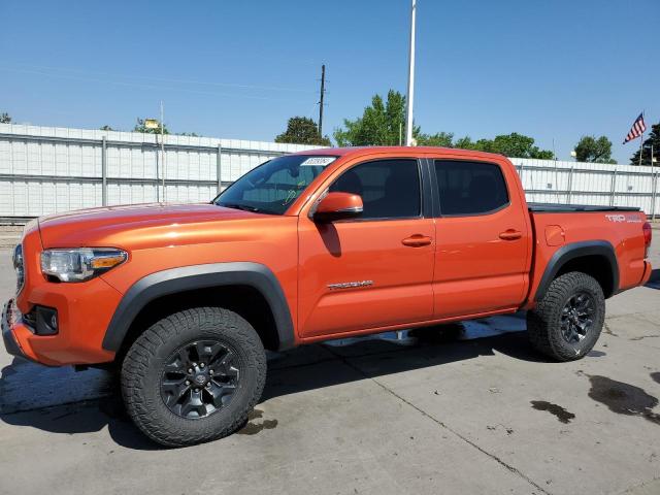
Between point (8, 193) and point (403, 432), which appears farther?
point (8, 193)

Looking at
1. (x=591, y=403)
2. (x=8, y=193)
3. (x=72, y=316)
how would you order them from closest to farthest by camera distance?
(x=72, y=316), (x=591, y=403), (x=8, y=193)

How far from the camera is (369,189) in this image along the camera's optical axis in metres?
3.67

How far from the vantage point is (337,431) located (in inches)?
130

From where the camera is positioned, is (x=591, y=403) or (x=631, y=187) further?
(x=631, y=187)

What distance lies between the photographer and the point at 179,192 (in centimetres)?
1630

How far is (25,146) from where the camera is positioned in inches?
568

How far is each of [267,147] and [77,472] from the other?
15.3 m

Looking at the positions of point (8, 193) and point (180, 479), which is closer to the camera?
point (180, 479)

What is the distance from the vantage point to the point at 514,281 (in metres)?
4.23

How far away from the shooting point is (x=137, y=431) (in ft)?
10.7

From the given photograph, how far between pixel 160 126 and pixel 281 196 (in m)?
13.9

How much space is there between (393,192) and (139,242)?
1.80 metres

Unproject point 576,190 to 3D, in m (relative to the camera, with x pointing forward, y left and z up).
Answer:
(24.09, -11.35, 2.63)

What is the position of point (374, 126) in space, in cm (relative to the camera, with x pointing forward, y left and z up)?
(4572, -391, 1057)

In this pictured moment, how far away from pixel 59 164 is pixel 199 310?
45.7 ft

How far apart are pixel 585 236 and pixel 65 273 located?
160 inches

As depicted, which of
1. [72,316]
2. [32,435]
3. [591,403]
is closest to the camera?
[72,316]

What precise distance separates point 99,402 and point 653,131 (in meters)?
85.6

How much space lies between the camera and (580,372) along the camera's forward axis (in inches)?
177

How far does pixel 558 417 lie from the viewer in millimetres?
3582

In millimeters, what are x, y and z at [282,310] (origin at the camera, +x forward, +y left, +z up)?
(3199, 293, -387)

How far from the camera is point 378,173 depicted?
3746mm
